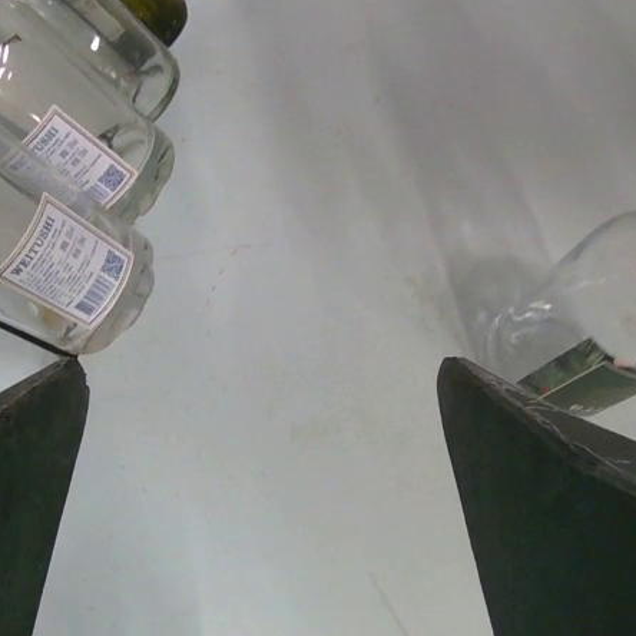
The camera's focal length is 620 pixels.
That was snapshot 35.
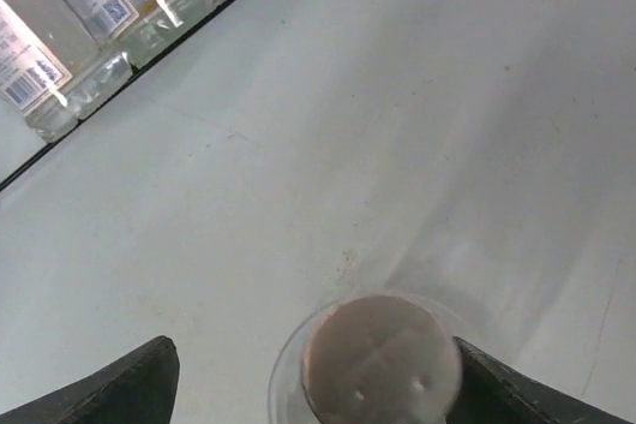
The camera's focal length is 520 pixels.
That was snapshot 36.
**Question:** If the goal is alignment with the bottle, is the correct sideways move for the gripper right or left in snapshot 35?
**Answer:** right

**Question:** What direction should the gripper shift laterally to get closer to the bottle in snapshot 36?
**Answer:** left

